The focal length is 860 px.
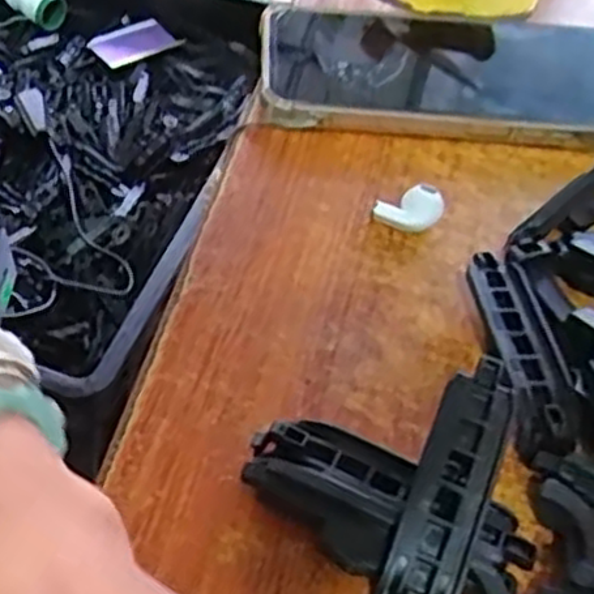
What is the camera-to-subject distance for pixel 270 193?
334mm

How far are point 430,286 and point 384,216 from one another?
33mm

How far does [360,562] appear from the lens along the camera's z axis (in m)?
0.234

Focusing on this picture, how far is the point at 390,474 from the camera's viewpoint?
246mm

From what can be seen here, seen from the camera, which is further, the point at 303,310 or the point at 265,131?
the point at 265,131

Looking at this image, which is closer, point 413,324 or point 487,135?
point 413,324

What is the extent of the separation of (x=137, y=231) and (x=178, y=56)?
296 millimetres

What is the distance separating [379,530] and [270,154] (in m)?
0.172

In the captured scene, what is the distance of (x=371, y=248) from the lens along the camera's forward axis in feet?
1.079

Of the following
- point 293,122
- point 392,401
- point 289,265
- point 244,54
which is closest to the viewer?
point 392,401

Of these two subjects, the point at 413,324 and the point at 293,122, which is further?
the point at 293,122

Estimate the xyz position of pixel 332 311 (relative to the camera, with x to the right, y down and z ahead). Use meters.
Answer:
(0.011, 0.005, 0.303)

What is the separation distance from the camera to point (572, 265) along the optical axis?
32.8cm

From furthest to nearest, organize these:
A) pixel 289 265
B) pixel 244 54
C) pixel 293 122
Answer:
pixel 244 54 > pixel 293 122 > pixel 289 265

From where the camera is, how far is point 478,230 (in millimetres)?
347

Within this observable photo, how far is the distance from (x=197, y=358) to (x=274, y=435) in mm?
47

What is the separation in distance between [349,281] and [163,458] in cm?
10.0

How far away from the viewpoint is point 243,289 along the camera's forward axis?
303mm

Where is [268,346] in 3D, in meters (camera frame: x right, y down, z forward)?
(-0.010, 0.016, 0.289)

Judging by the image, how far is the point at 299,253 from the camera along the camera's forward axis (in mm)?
319

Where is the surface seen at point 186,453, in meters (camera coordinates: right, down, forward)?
(-0.033, 0.047, 0.256)

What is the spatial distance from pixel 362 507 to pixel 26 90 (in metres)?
0.752

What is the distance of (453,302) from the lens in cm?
31.5
